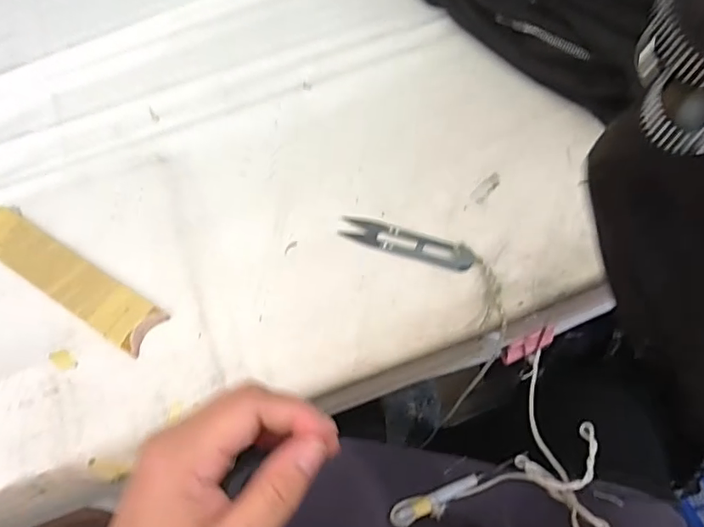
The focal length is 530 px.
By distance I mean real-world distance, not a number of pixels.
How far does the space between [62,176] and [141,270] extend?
0.133 m

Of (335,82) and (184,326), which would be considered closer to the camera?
(184,326)

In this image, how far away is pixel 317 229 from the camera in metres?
0.411

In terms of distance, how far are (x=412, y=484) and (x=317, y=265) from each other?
0.233 meters

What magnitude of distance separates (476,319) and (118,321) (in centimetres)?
25.0

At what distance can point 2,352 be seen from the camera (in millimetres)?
353

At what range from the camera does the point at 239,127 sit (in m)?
0.463

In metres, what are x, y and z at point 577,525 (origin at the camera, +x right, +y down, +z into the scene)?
(0.185, 0.215, 0.430)

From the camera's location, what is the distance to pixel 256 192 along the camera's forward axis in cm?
42.4

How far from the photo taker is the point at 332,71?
1.658ft

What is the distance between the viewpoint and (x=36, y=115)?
48.9 cm

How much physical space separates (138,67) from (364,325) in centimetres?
35.1

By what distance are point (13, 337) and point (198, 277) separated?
5.03 inches

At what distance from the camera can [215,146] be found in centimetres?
45.0

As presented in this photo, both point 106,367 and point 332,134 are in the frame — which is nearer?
point 106,367

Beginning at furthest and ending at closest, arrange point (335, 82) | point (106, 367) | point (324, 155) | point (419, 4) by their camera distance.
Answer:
point (419, 4), point (335, 82), point (324, 155), point (106, 367)

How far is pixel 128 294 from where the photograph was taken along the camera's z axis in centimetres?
37.4

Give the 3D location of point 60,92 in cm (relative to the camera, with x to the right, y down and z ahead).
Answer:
(-27.5, -16.2, 49.6)

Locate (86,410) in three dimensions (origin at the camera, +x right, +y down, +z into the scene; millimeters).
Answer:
(-169, 93, 334)

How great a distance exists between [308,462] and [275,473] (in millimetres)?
16

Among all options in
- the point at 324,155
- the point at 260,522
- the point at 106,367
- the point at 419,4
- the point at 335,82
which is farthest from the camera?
the point at 419,4

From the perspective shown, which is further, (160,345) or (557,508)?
(557,508)

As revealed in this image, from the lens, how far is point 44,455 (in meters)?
0.319
